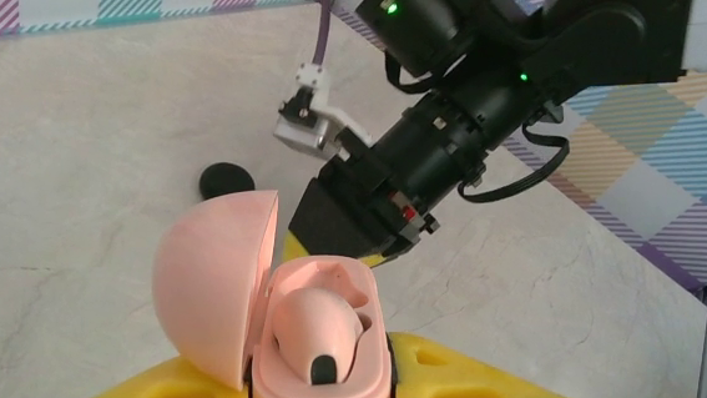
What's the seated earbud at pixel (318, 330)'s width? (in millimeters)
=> 12 mm
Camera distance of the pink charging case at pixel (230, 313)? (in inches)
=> 2.4 in
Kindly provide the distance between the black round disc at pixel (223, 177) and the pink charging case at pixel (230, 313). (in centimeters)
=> 37.7 cm
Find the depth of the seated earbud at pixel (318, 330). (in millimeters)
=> 65 mm
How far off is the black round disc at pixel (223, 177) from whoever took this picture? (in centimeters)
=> 43.1 cm
